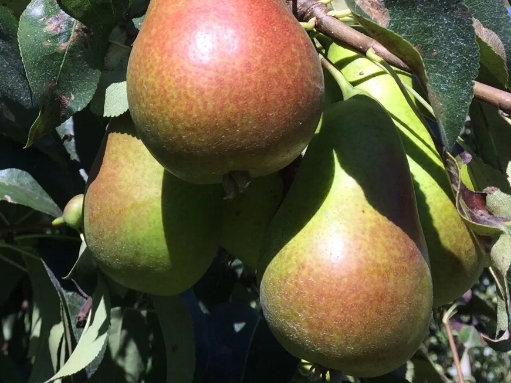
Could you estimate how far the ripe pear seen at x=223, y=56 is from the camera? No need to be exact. about 43 cm
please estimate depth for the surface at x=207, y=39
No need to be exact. about 44 cm
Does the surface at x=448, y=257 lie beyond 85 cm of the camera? no
